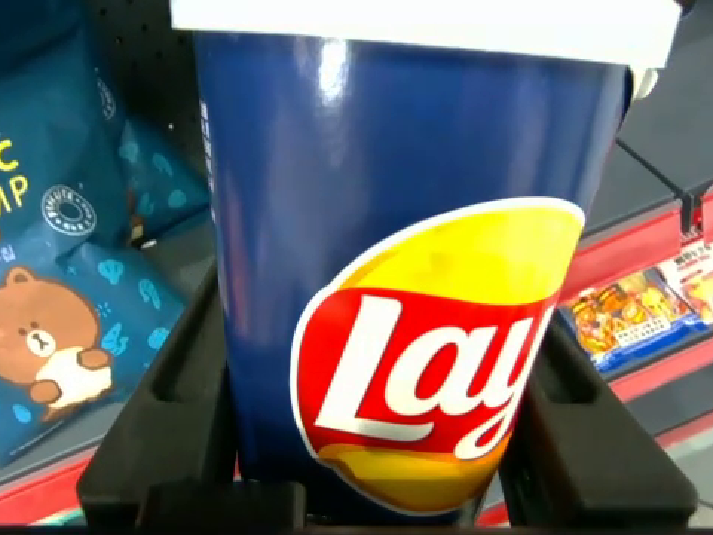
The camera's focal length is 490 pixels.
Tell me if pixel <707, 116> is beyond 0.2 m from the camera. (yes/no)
yes
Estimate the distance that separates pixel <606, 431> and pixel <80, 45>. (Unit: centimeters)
37.1 cm
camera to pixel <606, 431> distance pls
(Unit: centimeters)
6.4 cm
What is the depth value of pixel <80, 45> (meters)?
0.310 m
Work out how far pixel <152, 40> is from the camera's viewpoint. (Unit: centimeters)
41.7 cm
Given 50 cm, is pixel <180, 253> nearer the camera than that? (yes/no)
yes
